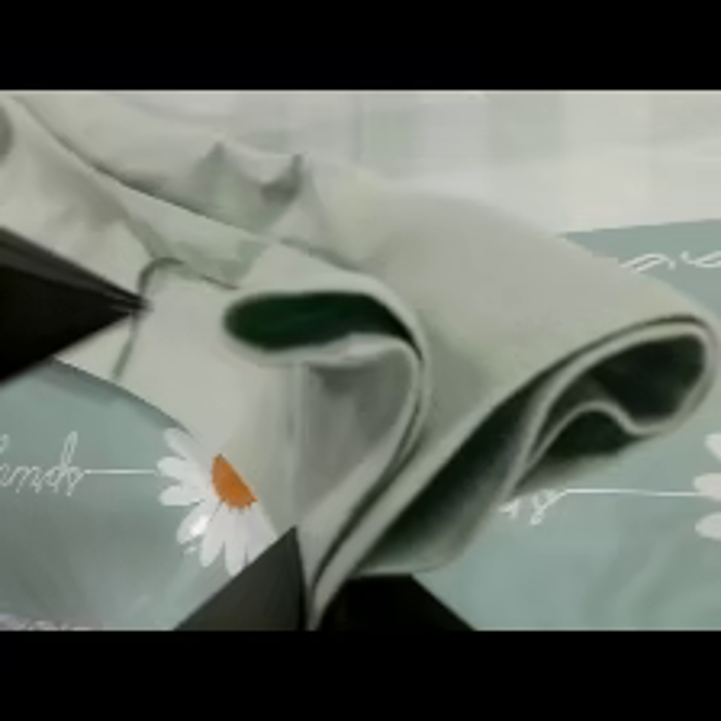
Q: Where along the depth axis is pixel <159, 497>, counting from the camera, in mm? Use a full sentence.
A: Pixel <159, 497> lies at roughly 496 millimeters from the camera.
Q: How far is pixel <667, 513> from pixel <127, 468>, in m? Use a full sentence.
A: The real-world distance between pixel <667, 513> and pixel <127, 468> is approximately 0.335 meters.
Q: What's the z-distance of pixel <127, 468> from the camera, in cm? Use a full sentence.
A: The z-distance from the camera to pixel <127, 468> is 50.8 centimeters.
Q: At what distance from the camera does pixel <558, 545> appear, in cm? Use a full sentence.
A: From the viewpoint of this photo, pixel <558, 545> is 39.2 centimeters away.
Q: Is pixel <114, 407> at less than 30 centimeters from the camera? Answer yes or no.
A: no
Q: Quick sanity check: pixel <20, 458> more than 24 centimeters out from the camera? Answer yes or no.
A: yes
